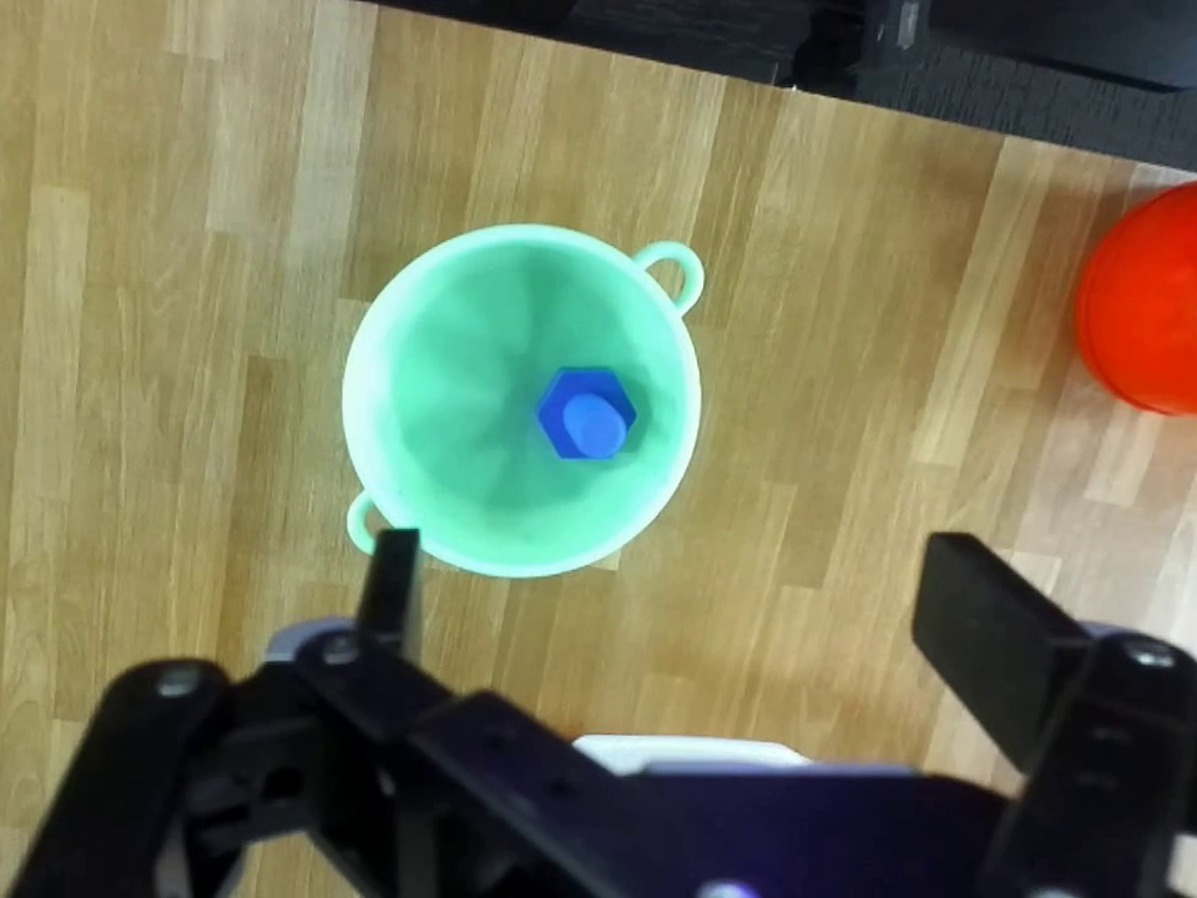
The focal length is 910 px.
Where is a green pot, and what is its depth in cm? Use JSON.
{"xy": [455, 412], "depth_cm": 45.7}
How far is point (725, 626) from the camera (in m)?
0.48
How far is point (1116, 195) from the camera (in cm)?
43.9
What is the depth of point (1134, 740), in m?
0.09
